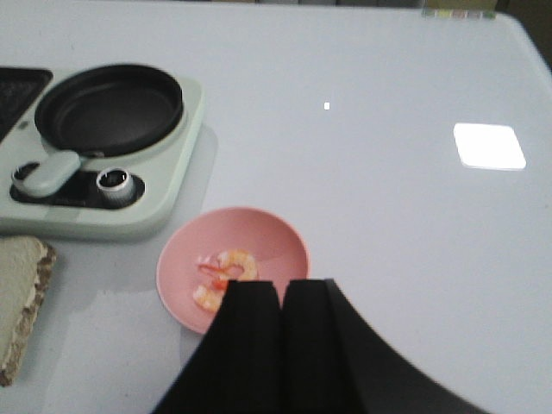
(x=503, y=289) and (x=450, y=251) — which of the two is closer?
(x=503, y=289)

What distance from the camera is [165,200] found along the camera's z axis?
1.388ft

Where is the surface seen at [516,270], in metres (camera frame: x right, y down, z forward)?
(0.246, 0.074, 0.433)

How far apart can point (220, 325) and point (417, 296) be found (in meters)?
0.362

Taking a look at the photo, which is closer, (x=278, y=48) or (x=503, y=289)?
(x=503, y=289)

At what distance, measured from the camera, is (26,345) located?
0.348 metres

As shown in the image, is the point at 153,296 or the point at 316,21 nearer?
the point at 153,296

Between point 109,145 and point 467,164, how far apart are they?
0.429m

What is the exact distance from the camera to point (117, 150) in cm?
45.3

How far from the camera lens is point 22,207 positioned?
0.416 metres

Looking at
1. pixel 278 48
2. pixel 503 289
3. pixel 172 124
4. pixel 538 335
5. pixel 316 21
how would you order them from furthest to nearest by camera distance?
pixel 316 21
pixel 278 48
pixel 172 124
pixel 503 289
pixel 538 335

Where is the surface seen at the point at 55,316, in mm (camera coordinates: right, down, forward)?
(-205, 113, 404)

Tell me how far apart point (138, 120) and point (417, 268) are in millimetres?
354

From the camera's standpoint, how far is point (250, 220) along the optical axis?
0.416 metres

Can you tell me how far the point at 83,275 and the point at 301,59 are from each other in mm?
471

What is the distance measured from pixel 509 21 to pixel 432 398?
89.1 centimetres

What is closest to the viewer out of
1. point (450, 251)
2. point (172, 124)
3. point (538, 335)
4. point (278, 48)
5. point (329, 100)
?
point (538, 335)

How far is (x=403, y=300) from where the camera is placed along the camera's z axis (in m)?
0.412

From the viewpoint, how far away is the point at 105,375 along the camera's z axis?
368mm

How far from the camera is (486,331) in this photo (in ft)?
1.282

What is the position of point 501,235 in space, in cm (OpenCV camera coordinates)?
(24.6, 4.2, 46.1)

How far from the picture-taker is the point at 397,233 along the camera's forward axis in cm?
46.5

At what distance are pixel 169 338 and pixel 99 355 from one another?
0.201 feet
